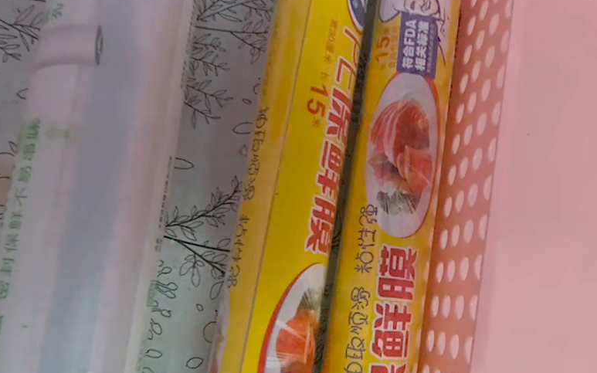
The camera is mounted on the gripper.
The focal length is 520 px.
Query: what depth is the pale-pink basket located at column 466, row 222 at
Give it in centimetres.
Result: 19.5
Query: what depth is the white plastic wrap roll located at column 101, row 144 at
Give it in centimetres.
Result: 20.4
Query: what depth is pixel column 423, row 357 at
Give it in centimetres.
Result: 21.3
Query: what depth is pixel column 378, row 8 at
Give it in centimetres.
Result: 25.1
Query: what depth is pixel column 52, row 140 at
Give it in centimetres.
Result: 20.2
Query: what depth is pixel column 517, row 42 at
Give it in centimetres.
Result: 18.8
